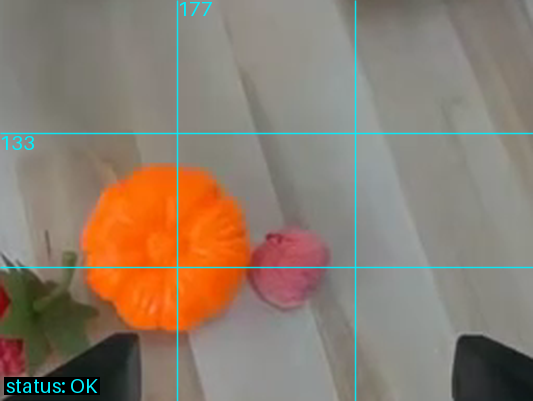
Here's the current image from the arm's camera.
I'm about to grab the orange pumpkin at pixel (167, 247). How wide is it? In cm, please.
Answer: around 5.1cm
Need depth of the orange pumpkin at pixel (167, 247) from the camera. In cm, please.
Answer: around 19.9cm
